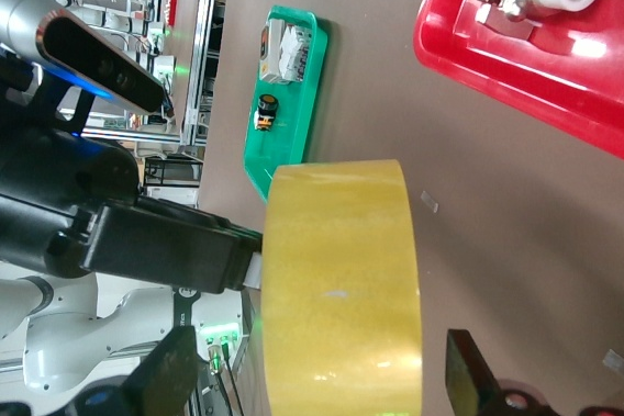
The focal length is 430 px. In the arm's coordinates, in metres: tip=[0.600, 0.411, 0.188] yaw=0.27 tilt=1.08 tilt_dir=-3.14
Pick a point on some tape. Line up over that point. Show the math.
Tape: pixel (340, 291)
Where the gripper would land: (609, 296)
Gap right in the image ≈ 0.017 m (measured parallel to the ground, though from here the point appears left of the landing spot)
Gap up in the image ≈ 0.020 m
Image right, in the arm's axes = (cos(yaw), sin(yaw)) = (cos(0.27), sin(0.27)) = (0.964, 0.267)
Image up, in the arm's axes = (-sin(yaw), cos(yaw)) = (-0.267, 0.964)
Move = gap right × image right + gap up × image up = 0.017 × (0.964, 0.267) + 0.020 × (-0.267, 0.964) = (0.011, 0.024) m
Target = tip + move = (0.600, 0.411) + (0.011, 0.024) = (0.611, 0.435) m
Length of the move = √(0.011² + 0.024²) = 0.026 m
Lined up already (within 0.02 m)? 0.026 ≥ 0.02, so no
